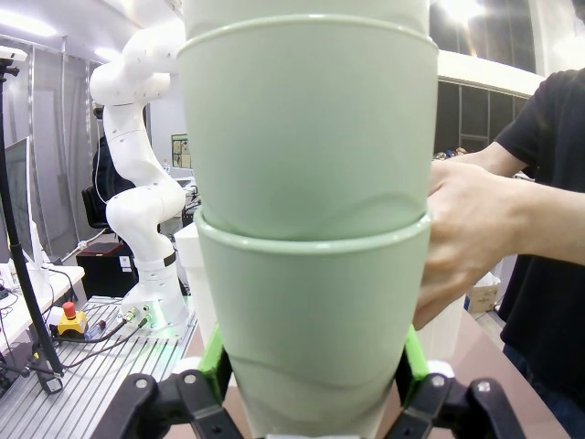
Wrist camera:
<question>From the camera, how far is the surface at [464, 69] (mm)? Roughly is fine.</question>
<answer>5229 millimetres</answer>
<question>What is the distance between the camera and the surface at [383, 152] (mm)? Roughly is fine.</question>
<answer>63 millimetres</answer>
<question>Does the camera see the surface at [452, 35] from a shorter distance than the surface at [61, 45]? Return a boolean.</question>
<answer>false</answer>
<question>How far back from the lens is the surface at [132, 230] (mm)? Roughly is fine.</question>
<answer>733 millimetres</answer>
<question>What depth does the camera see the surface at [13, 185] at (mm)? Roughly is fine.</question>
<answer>732 millimetres</answer>
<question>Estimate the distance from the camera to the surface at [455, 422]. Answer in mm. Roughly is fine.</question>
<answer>85 millimetres</answer>
